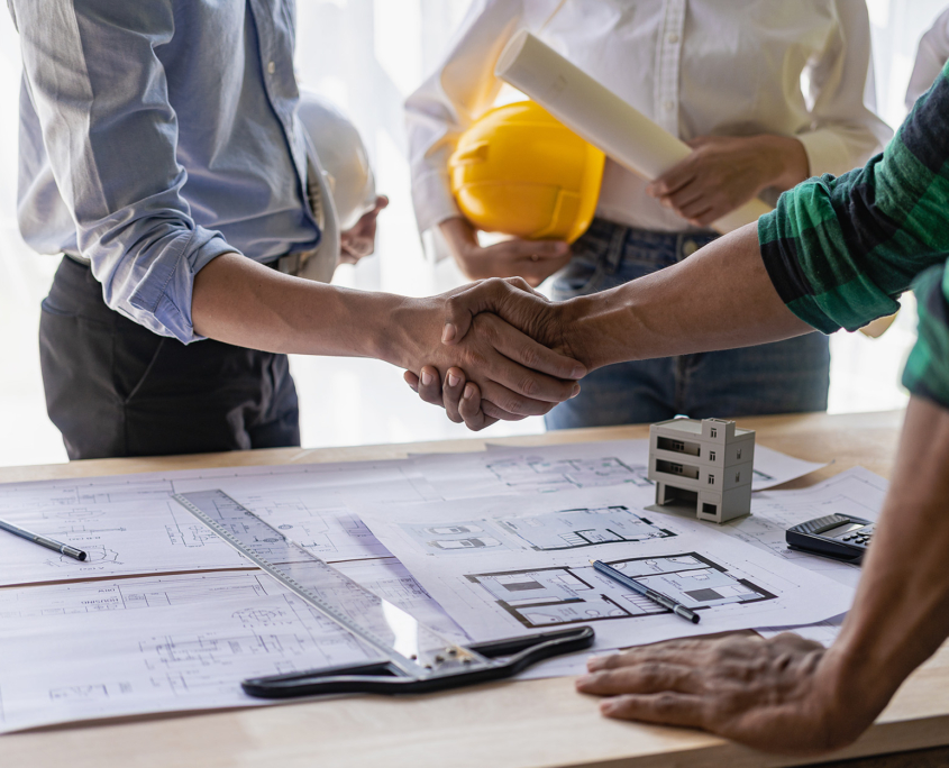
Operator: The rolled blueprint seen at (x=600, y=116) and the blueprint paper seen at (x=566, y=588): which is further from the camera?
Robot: rolled blueprint
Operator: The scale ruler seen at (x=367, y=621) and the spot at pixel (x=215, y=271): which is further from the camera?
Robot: spot at pixel (x=215, y=271)
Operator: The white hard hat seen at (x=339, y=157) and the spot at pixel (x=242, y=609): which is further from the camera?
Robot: white hard hat seen at (x=339, y=157)
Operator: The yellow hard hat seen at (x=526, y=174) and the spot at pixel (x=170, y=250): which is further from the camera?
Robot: yellow hard hat seen at (x=526, y=174)
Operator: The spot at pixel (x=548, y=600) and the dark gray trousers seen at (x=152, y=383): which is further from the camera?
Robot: dark gray trousers seen at (x=152, y=383)
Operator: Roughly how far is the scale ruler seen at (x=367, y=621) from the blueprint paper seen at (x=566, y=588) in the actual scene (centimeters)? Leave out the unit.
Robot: 20.3
